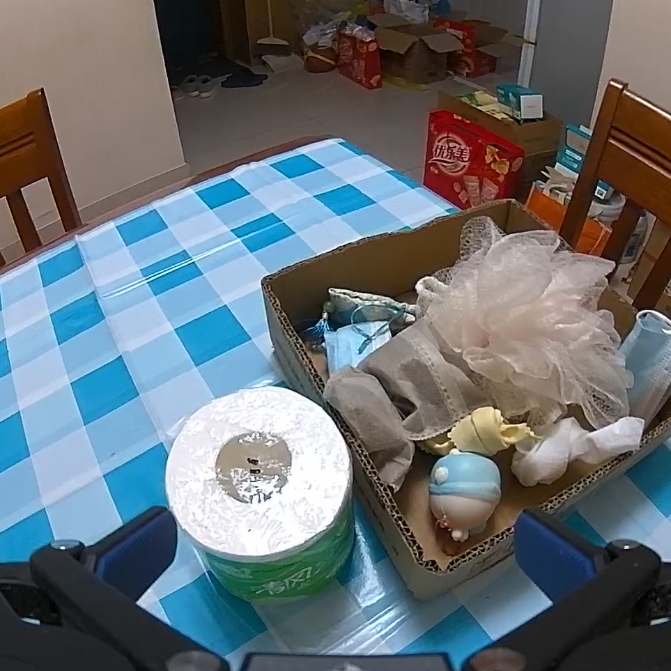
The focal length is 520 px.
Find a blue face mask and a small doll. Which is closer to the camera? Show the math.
Blue face mask: pixel (350, 343), depth: about 38.2 cm
Small doll: pixel (465, 488), depth: about 30.5 cm
Compare the depths: 30.5 < 38.2
Answer: small doll
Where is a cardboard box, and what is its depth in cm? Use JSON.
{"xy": [474, 167], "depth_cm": 174.3}
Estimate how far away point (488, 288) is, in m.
0.316
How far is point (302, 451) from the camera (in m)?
0.273
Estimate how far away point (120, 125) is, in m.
1.791
